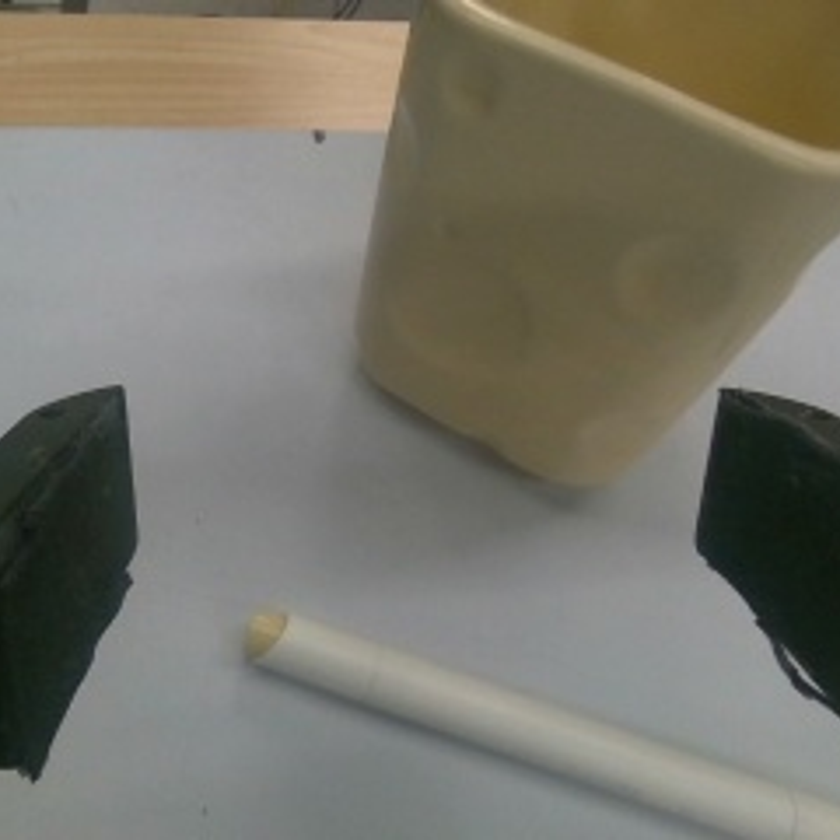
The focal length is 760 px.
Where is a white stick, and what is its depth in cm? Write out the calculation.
Pixel: (523, 726)
Opposite edges: (559, 772), (578, 719)
Apparent size = √((578 − 559)² + (772 − 719)²) = 56 px
Real size ≈ 1.2 cm
Depth = focal length × real size ÷ apparent size = 760 × 1.2 ÷ 56 = 16.3 cm
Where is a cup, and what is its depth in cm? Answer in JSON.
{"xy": [645, 145], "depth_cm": 11.8}
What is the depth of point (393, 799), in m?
0.159
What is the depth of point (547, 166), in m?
0.130
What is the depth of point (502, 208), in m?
0.141
